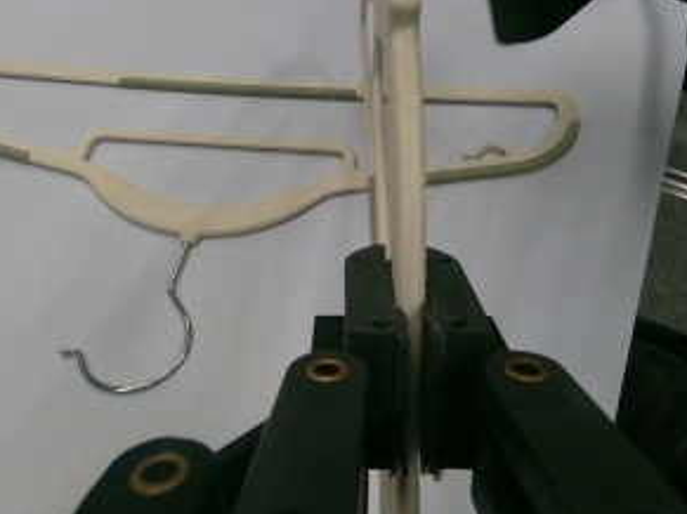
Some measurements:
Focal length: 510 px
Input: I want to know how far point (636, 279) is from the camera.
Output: 240 mm
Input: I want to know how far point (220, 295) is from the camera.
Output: 232 mm
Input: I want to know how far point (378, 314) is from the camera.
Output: 84 mm
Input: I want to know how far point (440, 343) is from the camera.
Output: 79 mm
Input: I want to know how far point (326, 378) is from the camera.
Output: 70 mm
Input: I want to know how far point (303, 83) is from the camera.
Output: 320 mm
